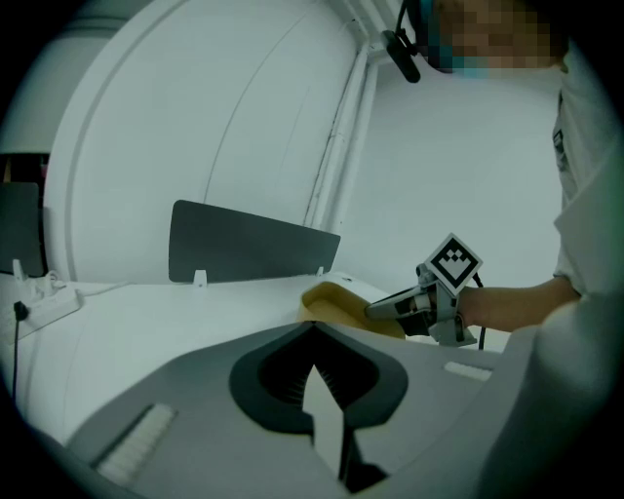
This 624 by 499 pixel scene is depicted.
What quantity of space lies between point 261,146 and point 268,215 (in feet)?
0.976

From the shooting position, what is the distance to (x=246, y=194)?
0.536 metres

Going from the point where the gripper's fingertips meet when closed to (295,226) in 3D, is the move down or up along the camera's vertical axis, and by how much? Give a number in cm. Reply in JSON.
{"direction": "up", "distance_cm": 14.6}

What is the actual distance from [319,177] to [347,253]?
0.572 metres

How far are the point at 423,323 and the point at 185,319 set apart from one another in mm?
490

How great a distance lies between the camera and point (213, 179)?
42.9cm

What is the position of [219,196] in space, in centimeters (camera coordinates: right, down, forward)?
(-33.3, -19.0, 46.6)

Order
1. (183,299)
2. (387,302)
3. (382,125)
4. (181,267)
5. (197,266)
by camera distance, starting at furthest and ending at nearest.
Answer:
(382,125) → (197,266) → (181,267) → (183,299) → (387,302)

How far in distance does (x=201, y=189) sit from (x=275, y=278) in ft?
1.481

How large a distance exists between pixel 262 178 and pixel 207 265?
402 millimetres

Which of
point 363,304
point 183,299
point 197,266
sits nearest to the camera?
point 363,304

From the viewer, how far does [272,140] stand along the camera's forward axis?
53.4 centimetres

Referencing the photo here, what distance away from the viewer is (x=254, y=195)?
1.854 ft

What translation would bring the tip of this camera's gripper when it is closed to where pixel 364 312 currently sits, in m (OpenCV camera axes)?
(0.086, 0.062, 0.135)

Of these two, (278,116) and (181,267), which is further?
(278,116)

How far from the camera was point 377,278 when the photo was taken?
94.1cm

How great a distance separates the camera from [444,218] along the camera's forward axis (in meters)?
0.710

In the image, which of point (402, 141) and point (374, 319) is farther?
point (402, 141)

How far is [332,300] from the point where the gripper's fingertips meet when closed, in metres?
0.176

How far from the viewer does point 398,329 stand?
0.212 meters

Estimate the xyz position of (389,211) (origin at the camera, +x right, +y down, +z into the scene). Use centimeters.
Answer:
(51.8, -24.7, 90.3)

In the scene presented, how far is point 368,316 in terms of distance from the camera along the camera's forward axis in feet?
0.783

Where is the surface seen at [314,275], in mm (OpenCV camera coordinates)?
(14, 152, 831)

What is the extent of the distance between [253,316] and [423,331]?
1.293ft

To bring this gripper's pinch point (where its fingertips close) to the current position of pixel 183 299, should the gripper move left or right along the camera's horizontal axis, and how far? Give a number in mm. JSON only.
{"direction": "left", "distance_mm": 352}

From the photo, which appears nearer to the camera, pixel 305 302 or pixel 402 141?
pixel 305 302

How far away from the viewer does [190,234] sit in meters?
0.338
